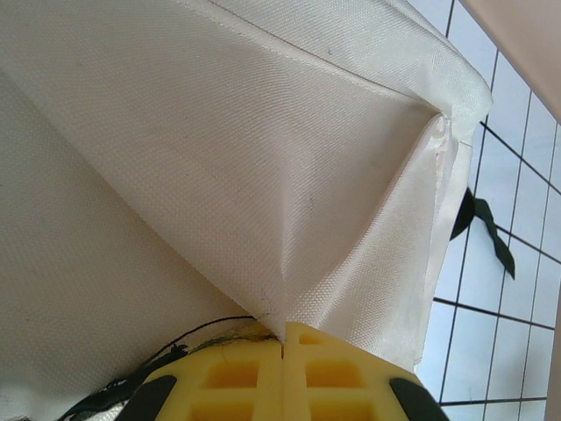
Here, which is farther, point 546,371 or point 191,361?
point 546,371

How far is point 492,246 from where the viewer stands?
40.0 centimetres

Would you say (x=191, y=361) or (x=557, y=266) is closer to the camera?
(x=191, y=361)

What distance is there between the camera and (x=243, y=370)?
0.072m

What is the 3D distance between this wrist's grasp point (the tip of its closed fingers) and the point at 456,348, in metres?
0.341

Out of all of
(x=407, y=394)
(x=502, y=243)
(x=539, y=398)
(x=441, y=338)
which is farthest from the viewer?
(x=539, y=398)

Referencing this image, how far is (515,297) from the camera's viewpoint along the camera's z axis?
1.442 ft

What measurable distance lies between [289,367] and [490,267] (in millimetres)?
411

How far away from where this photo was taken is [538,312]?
0.483 m

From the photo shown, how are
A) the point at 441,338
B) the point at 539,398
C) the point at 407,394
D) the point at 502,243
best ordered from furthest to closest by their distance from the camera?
the point at 539,398 > the point at 502,243 > the point at 441,338 > the point at 407,394

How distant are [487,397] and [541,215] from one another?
0.258 m

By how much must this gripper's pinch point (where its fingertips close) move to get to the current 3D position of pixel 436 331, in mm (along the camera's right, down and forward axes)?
(152, 82, 243)

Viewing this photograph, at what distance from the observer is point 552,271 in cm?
51.1

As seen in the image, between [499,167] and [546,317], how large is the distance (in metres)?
0.259

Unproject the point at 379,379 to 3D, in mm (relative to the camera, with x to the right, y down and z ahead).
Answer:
(19, 31, 63)

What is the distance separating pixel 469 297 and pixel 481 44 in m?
0.277

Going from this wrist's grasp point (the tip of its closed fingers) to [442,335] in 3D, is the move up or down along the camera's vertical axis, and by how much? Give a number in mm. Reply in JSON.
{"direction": "down", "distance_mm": 88}

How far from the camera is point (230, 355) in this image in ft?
0.237

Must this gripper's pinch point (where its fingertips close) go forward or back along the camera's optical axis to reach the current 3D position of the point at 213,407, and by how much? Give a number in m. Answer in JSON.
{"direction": "back", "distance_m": 0.035}

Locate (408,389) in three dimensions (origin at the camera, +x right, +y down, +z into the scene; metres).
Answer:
(0.023, 0.031, 0.060)

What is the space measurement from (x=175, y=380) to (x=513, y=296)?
49.3 cm

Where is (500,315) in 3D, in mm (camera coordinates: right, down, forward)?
(269, 125, 416)

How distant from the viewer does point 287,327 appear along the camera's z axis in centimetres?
8.6

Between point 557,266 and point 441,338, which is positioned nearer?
point 441,338

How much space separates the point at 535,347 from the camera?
47.7 centimetres

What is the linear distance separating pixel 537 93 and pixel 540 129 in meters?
0.048

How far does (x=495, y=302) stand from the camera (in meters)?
0.408
